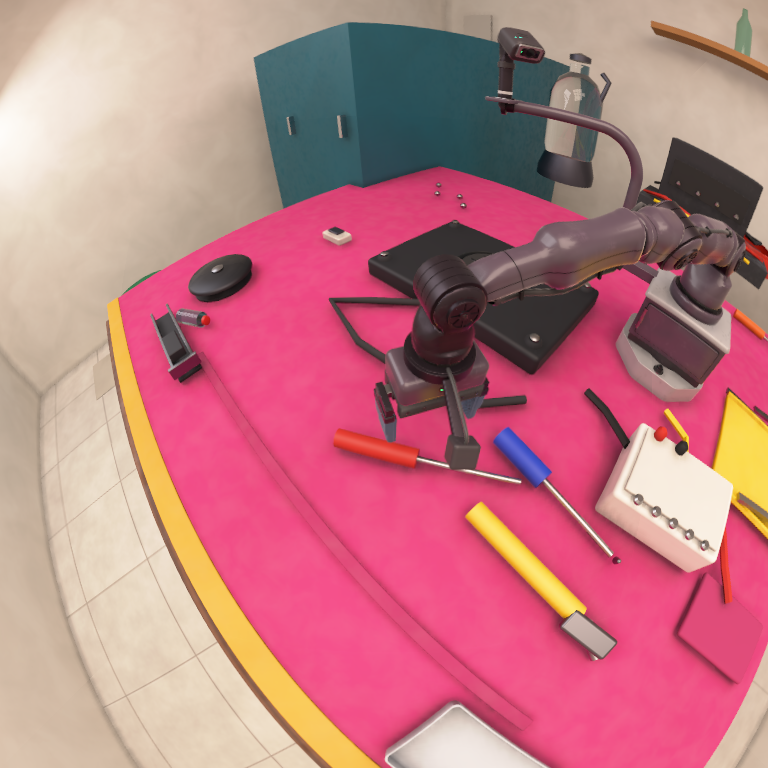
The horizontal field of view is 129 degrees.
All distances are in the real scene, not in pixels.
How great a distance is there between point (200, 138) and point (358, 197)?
145.4 centimetres

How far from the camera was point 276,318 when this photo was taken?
2.478ft

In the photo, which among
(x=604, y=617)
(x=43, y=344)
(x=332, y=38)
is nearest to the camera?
(x=604, y=617)

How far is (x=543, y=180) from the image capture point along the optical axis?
222.2cm

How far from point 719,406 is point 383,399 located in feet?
2.608

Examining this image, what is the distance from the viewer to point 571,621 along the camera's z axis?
1.041 ft

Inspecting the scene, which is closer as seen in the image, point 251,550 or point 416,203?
point 251,550

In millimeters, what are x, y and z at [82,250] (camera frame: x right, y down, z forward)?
(-1932, -855, 1464)

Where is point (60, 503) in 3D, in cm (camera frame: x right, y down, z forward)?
(-172.4, 63.7, 115.7)

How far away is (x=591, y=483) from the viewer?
0.464 m

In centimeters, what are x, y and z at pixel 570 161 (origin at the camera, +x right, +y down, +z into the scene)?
(92.8, -110.7, 127.0)

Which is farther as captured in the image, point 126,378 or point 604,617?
point 126,378

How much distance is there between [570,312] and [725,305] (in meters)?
0.820

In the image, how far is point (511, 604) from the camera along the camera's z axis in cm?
36.8

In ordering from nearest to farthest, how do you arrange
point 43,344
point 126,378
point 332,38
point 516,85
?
point 126,378, point 332,38, point 516,85, point 43,344

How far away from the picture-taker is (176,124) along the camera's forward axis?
1427 mm

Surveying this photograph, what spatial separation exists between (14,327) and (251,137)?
2.116 metres

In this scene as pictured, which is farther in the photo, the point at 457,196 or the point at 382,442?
the point at 457,196

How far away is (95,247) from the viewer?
60.06 inches

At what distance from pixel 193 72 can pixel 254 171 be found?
906mm

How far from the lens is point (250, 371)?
0.656 meters

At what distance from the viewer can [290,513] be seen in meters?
0.472

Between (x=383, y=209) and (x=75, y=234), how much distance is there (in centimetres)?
197.3
